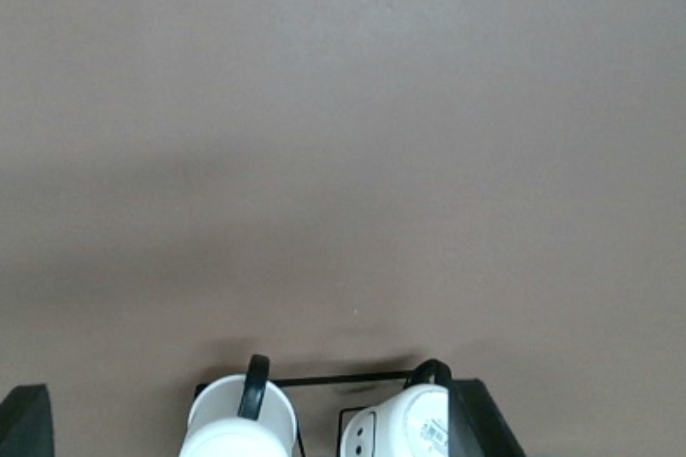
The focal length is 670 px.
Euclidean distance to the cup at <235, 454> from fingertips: 0.377 meters
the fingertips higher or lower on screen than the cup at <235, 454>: higher
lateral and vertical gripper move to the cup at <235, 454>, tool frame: left by 0.032 meters; down by 0.206 meters
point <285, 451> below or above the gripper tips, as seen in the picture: below
